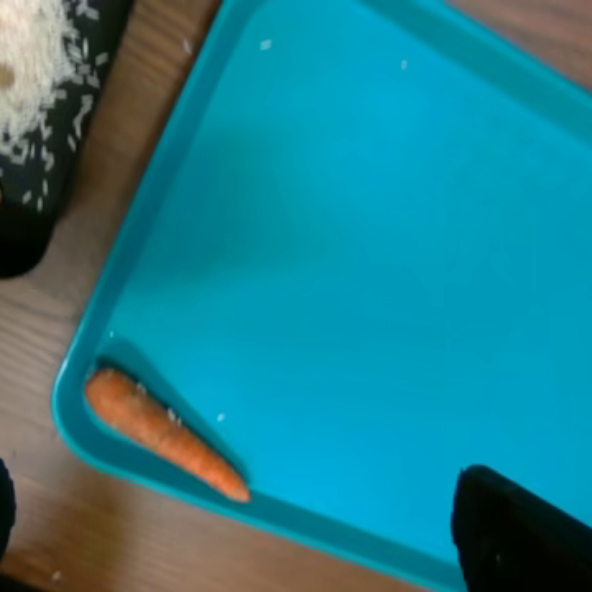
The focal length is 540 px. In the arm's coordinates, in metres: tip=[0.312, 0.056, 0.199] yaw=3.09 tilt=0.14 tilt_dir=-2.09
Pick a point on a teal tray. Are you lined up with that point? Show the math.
Teal tray: at (428, 286)
Going straight down, the gripper lands at: (209, 238)
Gap right in the picture ≈ 0.124 m
Gap up in the picture ≈ -0.028 m
Picture right, in the arm's axes = (cos(yaw), sin(yaw)) = (cos(3.09), sin(3.09)) = (-0.999, 0.052)
Picture up, in the arm's axes = (-sin(yaw), cos(yaw)) = (-0.052, -0.999)
Move = gap right × picture right + gap up × picture up = 0.124 × (-0.999, 0.052) + (-0.028) × (-0.052, -0.999) = (-0.122, 0.034) m
New position = tip + move = (0.312, 0.056) + (-0.122, 0.034) = (0.190, 0.090) m
Distance to move = √((-0.122)² + 0.034²) = 0.127 m
Lined up (within 0.02 m)? 0.127 ≥ 0.02, so no
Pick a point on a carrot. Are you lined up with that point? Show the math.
Carrot: at (129, 410)
Going straight down, the gripper lands at: (209, 238)
Gap right in the picture ≈ -0.045 m
Gap up in the picture ≈ -0.088 m
Picture right, in the arm's axes = (cos(yaw), sin(yaw)) = (cos(3.09), sin(3.09)) = (-0.999, 0.052)
Picture up, in the arm's axes = (-sin(yaw), cos(yaw)) = (-0.052, -0.999)
Move = gap right × picture right + gap up × picture up = -0.045 × (-0.999, 0.052) + (-0.088) × (-0.052, -0.999) = (0.050, 0.086) m
New position = tip + move = (0.312, 0.056) + (0.050, 0.086) = (0.362, 0.142) m
Distance to move = √(0.050² + 0.086²) = 0.099 m
Lined up (within 0.02 m)? 0.099 ≥ 0.02, so no
